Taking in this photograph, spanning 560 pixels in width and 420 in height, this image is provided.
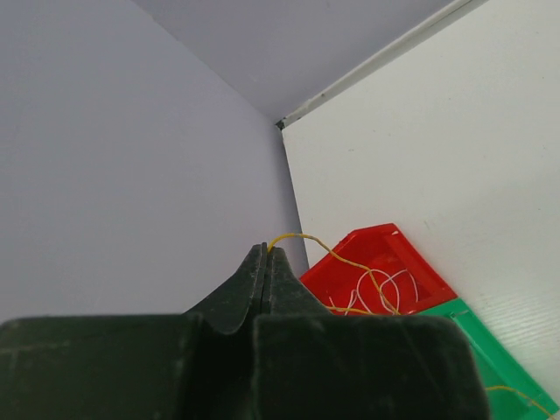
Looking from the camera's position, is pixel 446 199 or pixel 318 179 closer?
pixel 446 199

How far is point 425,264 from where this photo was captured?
15.69 inches

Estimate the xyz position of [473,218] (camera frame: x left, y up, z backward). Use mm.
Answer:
(-234, -4, -415)

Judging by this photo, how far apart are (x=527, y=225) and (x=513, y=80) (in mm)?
203

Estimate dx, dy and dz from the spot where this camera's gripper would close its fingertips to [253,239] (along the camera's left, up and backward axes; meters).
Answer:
(0.035, -0.017, -0.326)

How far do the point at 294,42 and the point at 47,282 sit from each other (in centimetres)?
51.5

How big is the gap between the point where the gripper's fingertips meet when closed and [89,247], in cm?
19.0

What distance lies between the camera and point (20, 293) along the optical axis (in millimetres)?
217

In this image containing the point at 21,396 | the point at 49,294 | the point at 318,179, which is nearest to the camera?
the point at 21,396

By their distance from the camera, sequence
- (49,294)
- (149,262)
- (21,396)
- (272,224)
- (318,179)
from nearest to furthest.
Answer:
(21,396)
(49,294)
(149,262)
(272,224)
(318,179)

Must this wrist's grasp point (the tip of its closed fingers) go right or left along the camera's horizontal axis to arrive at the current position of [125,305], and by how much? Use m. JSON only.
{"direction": "left", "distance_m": 0.120}

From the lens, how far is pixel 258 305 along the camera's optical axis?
0.084 metres

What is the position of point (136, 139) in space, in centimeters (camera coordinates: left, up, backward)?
(15.6, 8.0, -36.2)

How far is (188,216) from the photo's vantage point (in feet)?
1.253

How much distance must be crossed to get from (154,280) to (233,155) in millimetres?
269

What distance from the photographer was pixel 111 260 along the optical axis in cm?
28.1

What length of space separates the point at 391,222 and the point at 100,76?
0.396 metres

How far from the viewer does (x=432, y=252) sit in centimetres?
43.0

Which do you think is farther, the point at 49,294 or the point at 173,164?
the point at 173,164

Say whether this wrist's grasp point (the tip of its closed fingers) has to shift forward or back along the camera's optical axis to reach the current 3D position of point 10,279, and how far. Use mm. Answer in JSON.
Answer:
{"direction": "forward", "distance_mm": 66}

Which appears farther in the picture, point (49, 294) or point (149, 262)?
point (149, 262)

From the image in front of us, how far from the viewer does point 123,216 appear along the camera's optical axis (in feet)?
1.012

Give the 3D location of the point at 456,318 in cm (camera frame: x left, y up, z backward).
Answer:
(-17.9, -10.7, -35.1)

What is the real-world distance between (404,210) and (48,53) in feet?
1.442

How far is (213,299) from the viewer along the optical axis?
0.088 m

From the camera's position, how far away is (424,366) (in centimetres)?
3.1

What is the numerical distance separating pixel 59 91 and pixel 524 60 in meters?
0.548
